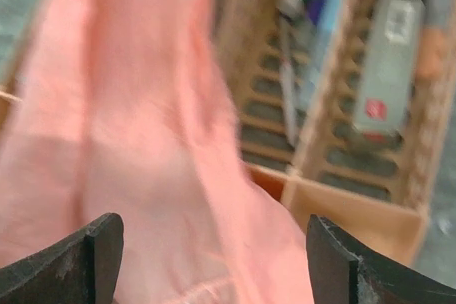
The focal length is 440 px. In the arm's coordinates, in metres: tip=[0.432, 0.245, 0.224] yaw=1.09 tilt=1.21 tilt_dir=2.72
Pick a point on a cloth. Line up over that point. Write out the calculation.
Cloth: at (121, 138)
Where the gripper would land: (258, 270)
Offset right in the image ≈ -0.083 m
Offset up in the image ≈ 0.081 m
Image right, in the arm's axes = (cos(yaw), sin(yaw)) = (cos(1.09), sin(1.09)) = (0.462, 0.887)
Image up, in the arm's axes = (-sin(yaw), cos(yaw)) = (-0.887, 0.462)
Move = offset right · image right + offset up · image up = -0.083 · (0.462, 0.887) + 0.081 · (-0.887, 0.462) = (-0.110, -0.036) m
New position = tip + move = (0.432, 0.245) + (-0.110, -0.036) = (0.322, 0.209) m
Length of the move = √((-0.110)² + (-0.036)²) = 0.116 m
Lined up before moving (within 0.02 m)? 0.116 ≥ 0.02, so no
